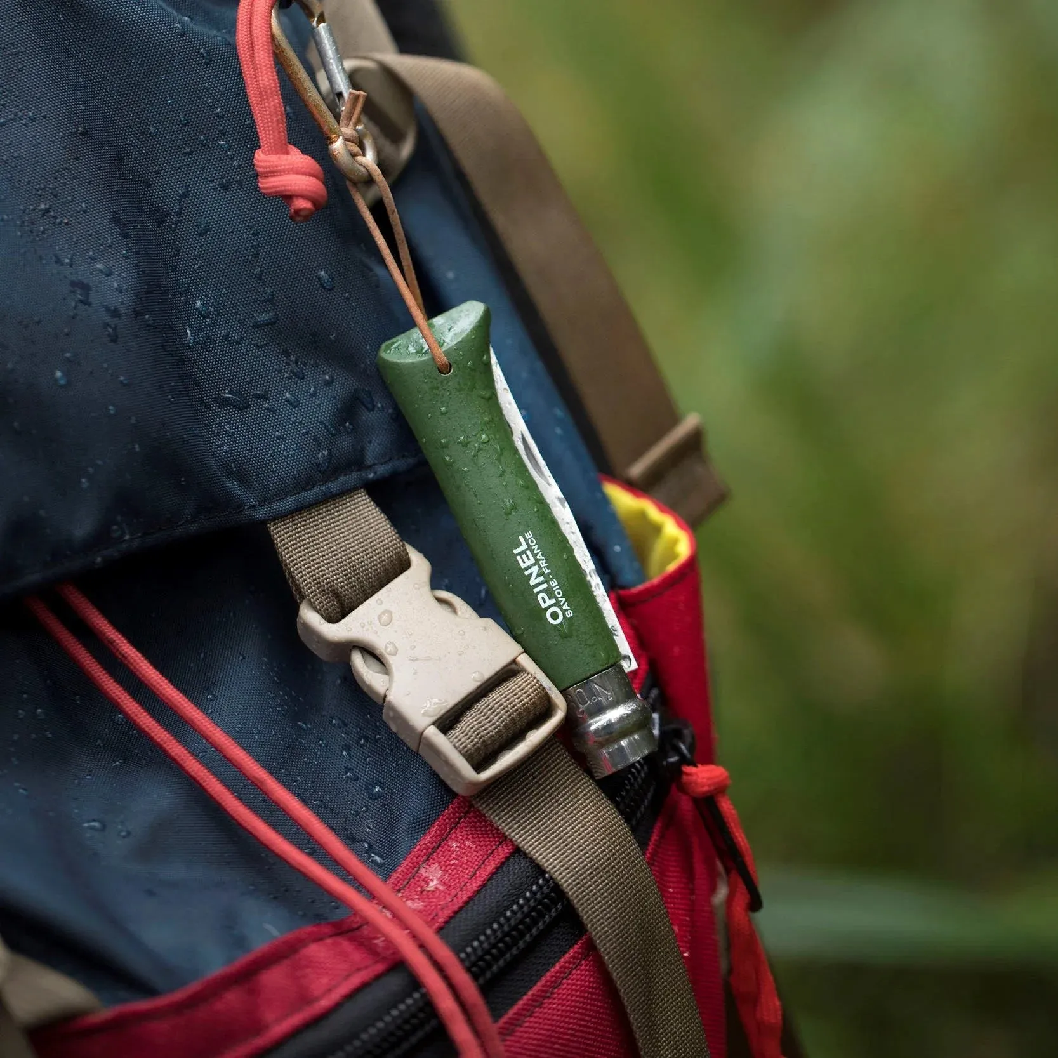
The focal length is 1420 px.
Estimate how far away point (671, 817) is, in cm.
32.5
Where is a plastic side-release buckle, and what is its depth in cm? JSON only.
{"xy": [431, 667], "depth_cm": 28.9}
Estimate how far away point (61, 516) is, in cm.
27.5
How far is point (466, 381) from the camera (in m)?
0.303
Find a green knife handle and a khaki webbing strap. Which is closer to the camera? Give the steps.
Green knife handle: at (496, 495), depth ≈ 30.2 cm
Khaki webbing strap: at (567, 282), depth ≈ 38.6 cm
Compare the depths: 30.2 < 38.6
Closer: green knife handle
